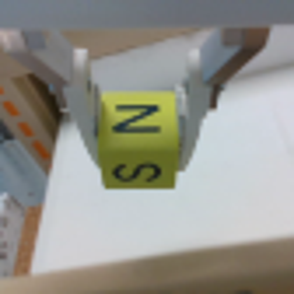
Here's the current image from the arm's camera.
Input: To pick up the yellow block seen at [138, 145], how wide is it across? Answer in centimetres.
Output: I'd estimate 3.6 centimetres.
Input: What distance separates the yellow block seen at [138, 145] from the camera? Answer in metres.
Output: Somewhere near 0.171 metres.
